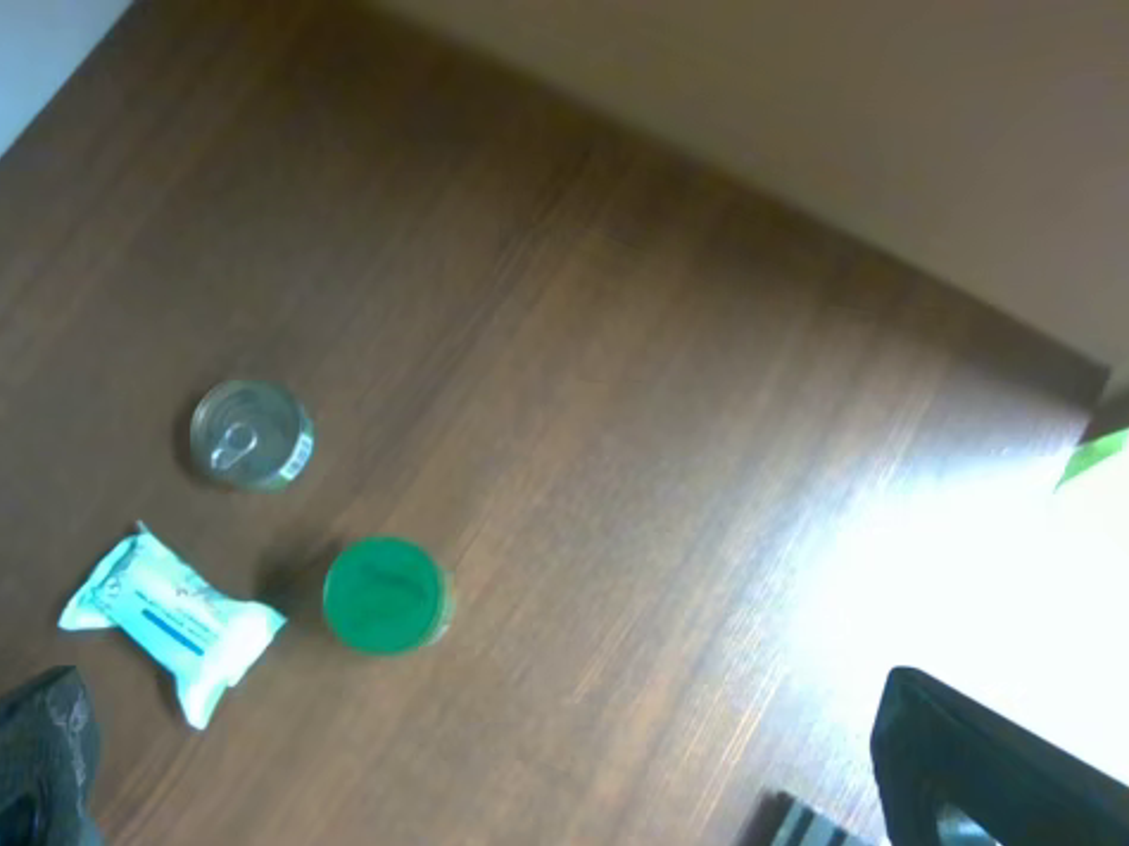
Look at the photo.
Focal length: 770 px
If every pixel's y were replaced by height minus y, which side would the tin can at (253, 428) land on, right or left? Left.
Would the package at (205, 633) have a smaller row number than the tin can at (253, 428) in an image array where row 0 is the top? No.
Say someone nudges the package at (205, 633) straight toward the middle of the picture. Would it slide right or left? Right.
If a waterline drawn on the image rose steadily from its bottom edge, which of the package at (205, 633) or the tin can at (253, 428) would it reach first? The package.
